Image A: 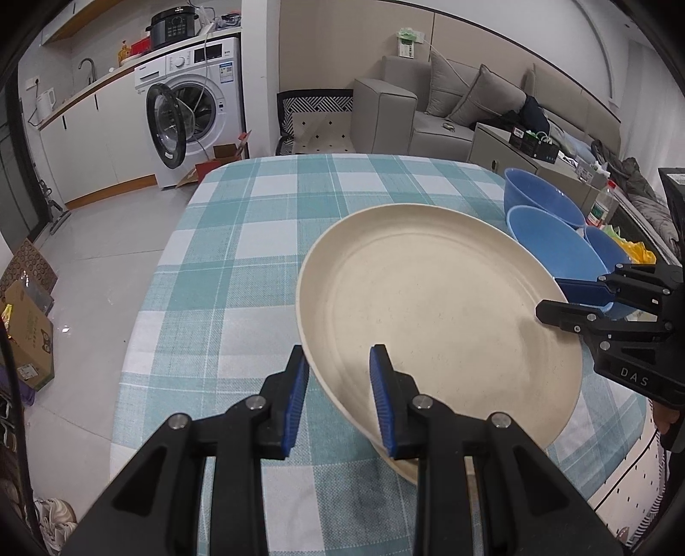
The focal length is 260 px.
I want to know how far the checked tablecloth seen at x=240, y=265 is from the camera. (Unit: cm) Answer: 28.8 centimeters
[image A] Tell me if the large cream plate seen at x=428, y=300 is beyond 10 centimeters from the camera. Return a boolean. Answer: true
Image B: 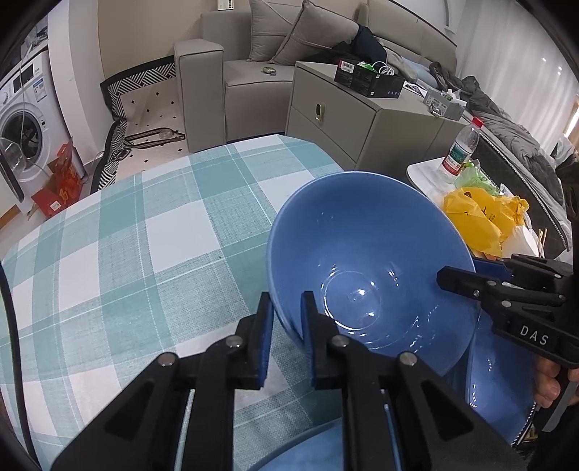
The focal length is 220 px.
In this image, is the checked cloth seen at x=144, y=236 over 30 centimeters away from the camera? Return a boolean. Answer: false
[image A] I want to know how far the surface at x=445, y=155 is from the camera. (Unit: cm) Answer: 113.2 centimeters
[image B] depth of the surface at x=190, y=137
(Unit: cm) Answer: 86.6 centimeters
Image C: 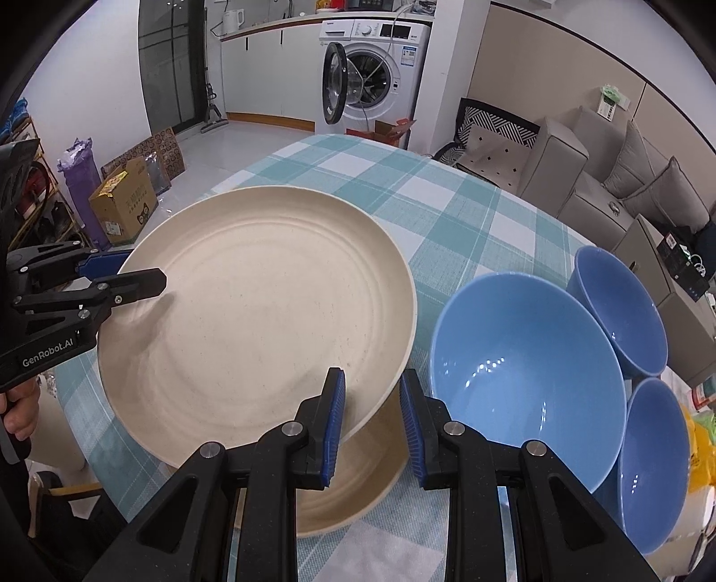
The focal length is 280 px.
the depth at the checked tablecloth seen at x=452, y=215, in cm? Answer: 37.0 centimeters
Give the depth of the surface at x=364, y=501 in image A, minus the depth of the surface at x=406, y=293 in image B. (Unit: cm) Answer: -4.2 centimeters
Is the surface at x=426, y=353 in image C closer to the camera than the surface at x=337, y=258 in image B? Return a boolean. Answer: false
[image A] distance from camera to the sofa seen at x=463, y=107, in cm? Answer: 117.9 centimeters
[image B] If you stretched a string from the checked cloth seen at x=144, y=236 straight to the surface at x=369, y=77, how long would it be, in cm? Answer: 55.6 centimeters
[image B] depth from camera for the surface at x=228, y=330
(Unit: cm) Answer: 17.7 centimeters
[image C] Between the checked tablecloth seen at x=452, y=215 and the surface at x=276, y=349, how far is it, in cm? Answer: 32.0 centimeters
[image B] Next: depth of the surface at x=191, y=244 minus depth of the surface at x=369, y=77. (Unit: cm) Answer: -18.0 centimeters
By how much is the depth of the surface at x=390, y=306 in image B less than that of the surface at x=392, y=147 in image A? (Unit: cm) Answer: 93.5 centimeters
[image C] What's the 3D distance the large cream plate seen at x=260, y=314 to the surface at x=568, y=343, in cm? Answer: 23.7 centimeters
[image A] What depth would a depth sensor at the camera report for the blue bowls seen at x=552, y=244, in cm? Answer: 26.8 centimeters
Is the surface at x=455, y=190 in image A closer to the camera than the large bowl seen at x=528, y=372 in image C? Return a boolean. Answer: false
